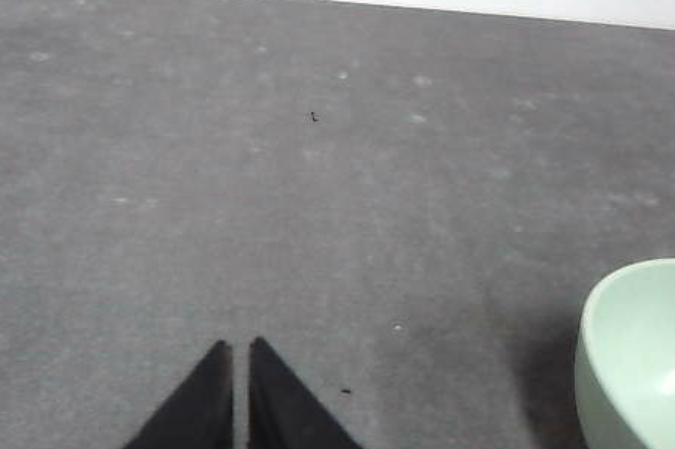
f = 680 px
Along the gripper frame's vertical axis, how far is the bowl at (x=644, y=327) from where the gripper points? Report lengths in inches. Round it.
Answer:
down: 3 inches
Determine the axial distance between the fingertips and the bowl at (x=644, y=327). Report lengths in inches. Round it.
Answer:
5 inches
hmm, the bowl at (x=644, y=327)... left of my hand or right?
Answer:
right
